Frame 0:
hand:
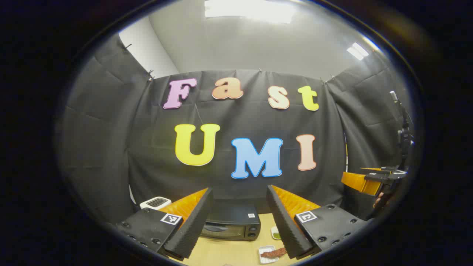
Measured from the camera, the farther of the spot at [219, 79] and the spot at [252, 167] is the spot at [219, 79].
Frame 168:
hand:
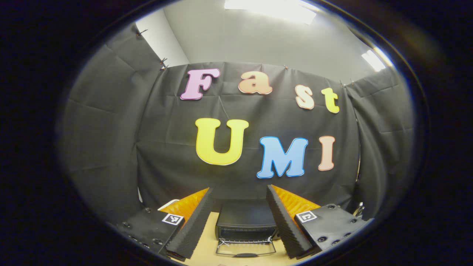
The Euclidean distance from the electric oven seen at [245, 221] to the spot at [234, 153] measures 45.8 centimeters.
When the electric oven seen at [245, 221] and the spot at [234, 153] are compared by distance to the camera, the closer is the electric oven seen at [245, 221].
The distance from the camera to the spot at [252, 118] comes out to 77.5 centimeters.
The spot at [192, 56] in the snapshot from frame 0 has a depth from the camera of 173.7 centimeters.
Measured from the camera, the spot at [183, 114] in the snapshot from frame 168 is 77.3 centimeters away.
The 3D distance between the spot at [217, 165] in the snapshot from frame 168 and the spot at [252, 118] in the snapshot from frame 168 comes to 41.7 centimeters.
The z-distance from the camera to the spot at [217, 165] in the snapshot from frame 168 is 71.6 centimeters.
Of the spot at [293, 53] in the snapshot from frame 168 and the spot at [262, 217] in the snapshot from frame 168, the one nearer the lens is the spot at [262, 217] in the snapshot from frame 168.
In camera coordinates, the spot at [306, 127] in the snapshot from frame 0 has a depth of 82.0 centimeters.
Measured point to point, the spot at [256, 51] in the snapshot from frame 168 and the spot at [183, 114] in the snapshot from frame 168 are 193.2 centimeters apart.
